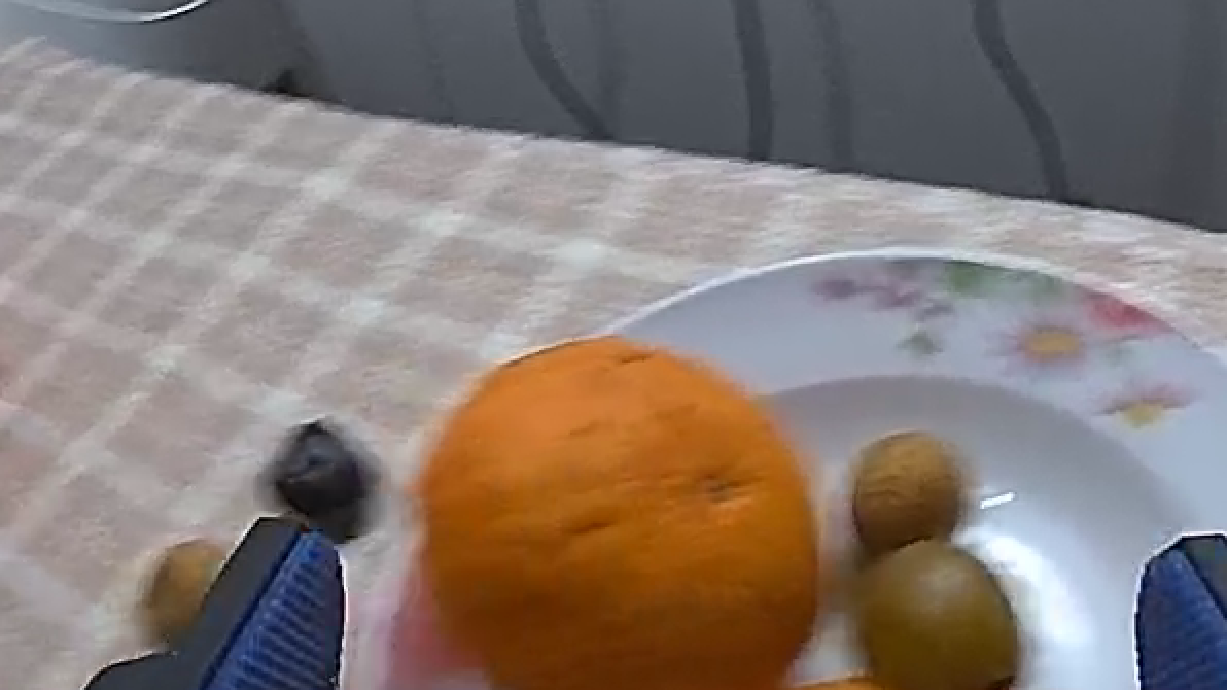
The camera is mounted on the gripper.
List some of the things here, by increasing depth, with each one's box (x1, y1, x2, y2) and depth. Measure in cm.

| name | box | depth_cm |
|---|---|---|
| green round fruit | [848, 430, 970, 558] | 23.5 |
| dark blue berry | [268, 422, 375, 546] | 27.6 |

